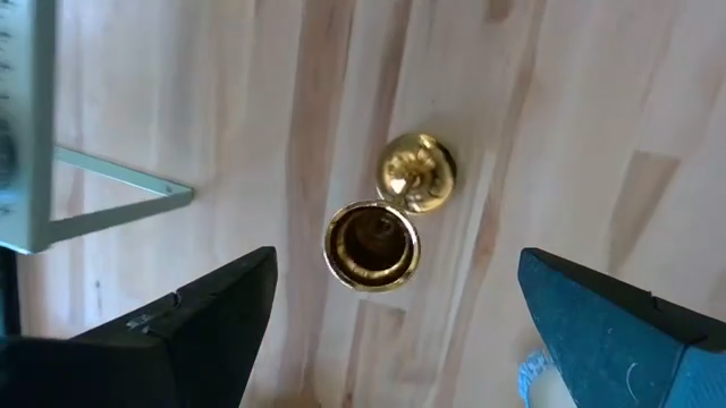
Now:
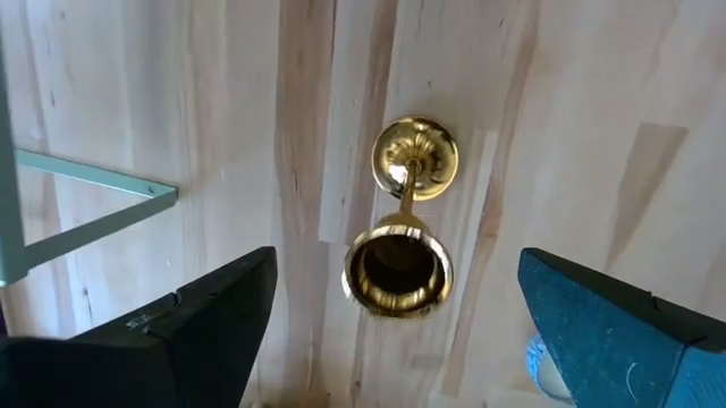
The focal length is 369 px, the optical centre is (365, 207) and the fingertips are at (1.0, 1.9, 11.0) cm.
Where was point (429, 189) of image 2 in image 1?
[427, 202]
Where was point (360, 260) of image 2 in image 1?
[339, 233]
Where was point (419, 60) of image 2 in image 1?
[424, 82]
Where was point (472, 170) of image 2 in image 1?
[470, 187]
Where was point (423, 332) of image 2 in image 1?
[417, 347]
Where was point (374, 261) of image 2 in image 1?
[356, 241]
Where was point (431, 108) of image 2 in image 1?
[433, 126]
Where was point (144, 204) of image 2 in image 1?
[159, 200]
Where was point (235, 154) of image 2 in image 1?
[249, 162]
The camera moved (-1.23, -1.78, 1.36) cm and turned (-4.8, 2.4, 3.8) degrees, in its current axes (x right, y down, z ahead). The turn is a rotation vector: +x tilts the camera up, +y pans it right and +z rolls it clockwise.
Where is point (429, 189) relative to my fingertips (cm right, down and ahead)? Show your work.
In image 1: (427, 202)
Lens distortion: small
Without the rotation = (427, 202) rotated by (4.8, -2.4, -3.8) degrees = (410, 168)
Shift in y = 168 - 189 = -21 px
Pixels from centre = 168 - 207 = -39 px
Depth = (focal length * move down - pixels from centre * move ahead) / shift = (369 * (-1.78) - (-39) * 1.36) / (-21) = (-656.82 - (-53.04)) / (-21) = -603.78 / (-21) = 28.8 cm
Right of the camera = (x - centre x) * depth / focal length = (429 - 365) * 28.8 / 369 = 5.0 cm
Down from the camera = (y - centre y) * depth / focal length = (189 - 207) * 28.8 / 369 = -1.4 cm
From the fingertips = (right, down, depth) - fingertips = (5.0, -1.4, 28.8) - (1.0, 1.9, 11.0) = (4.0, -3.3, 17.8) cm
Between the fingers? no
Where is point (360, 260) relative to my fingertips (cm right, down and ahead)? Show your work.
In image 1: (339, 233)
Lens distortion: small
Without the rotation = (339, 233) rotated by (4.8, -2.4, -3.8) degrees = (324, 204)
Shift in y = 204 - 260 = -56 px
Pixels from centre = 204 - 207 = -3 px
Depth = (focal length * move down - pixels from centre * move ahead) / shift = (369 * (-1.78) - (-3) * 1.36) / (-56) = (-656.82 - (-4.08)) / (-56) = -652.74 / (-56) = 11.7 cm
Right of the camera = (x - centre x) * depth / focal length = (360 - 365) * 11.7 / 369 = -0.2 cm
Down from the camera = (y - centre y) * depth / focal length = (260 - 207) * 11.7 / 369 = 1.7 cm
From the fingertips = (right, down, depth) - fingertips = (-0.2, 1.7, 11.7) - (1.0, 1.9, 11.0) = (-1.2, -0.2, 0.7) cm
Between the fingers? maybe
